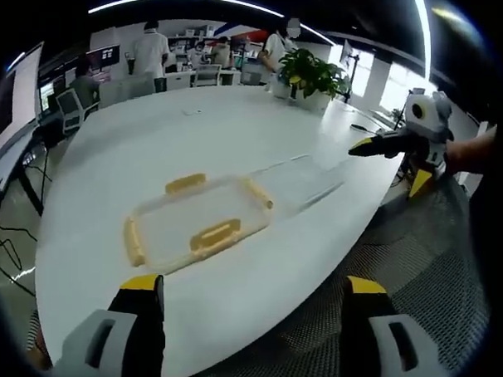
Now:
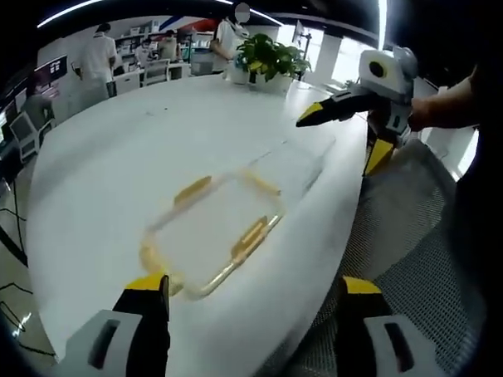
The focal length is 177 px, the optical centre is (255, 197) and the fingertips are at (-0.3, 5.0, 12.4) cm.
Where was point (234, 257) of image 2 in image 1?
[193, 250]
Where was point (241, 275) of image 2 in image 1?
[200, 268]
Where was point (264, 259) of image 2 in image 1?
[226, 261]
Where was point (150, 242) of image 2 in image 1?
[136, 218]
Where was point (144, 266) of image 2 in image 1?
[124, 236]
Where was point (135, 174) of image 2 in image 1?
[149, 163]
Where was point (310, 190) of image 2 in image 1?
[306, 208]
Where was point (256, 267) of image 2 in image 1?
[215, 266]
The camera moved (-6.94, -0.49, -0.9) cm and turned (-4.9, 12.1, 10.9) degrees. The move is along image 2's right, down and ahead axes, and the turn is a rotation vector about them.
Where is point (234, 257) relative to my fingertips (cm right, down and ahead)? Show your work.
Same point in image 1: (193, 250)
Lens distortion: small
With the camera's turn undone = (193, 250) rotated by (4.9, -12.1, -10.9) degrees = (161, 253)
Parallax in x = 161 - 234 = -73 px
Pixels from centre = 161 - 255 = -94 px
Depth = (focal length * move right - pixels from centre * move ahead) / parallax = (177 * (-6.94) - (-94) * (-0.9)) / (-73) = (-1228.38 - 84.6) / (-73) = -1312.98 / (-73) = 18.0 cm
Right of the camera ≈ -2.2 cm
Down from the camera ≈ 6.4 cm
Offset = (right, down, depth) - fingertips = (-2.2, 6.4, 18.0) - (-0.3, 5.0, 12.4) = (-1.9, 1.4, 5.6) cm
Between the fingers? no
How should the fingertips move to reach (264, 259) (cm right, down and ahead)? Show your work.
Same point in image 1: (226, 261)
Lens distortion: small
With the camera's turn undone = (226, 261) rotated by (4.9, -12.1, -10.9) degrees = (199, 255)
Parallax in x = 199 - 264 = -65 px
Pixels from centre = 199 - 255 = -56 px
Depth = (focal length * move right - pixels from centre * move ahead) / parallax = (177 * (-6.94) - (-56) * (-0.9)) / (-65) = (-1228.38 - 50.4) / (-65) = -1278.78 / (-65) = 19.7 cm
Right of the camera ≈ 1.0 cm
Down from the camera ≈ 7.2 cm
Offset = (right, down, depth) - fingertips = (1.0, 7.2, 19.7) - (-0.3, 5.0, 12.4) = (1.3, 2.2, 7.3) cm
Between the fingers? no
